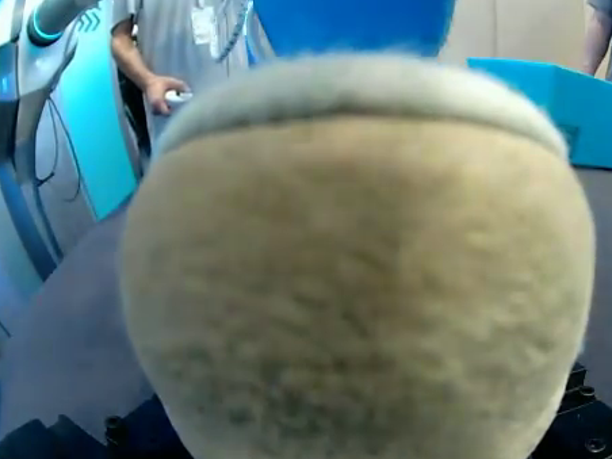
Q1. Give me the range from the camera to point (574, 132). Report lengths in m. Leave out the unit.
A1. 0.24

Q2. What's nearer the camera in this picture, point (596, 119) or point (140, 156)?
A2. point (596, 119)

Q3. Compute the norm of the vector from point (471, 12) to point (140, 156). Report lengths in m. Leave out the unit.
A3. 2.84

Q4. Which is farther from the spot the photo was taken from, point (474, 68) or point (512, 52)?
A4. point (512, 52)

Q5. i need the depth for point (496, 57)
Report lengths in m. Leave out the unit.
A5. 1.35

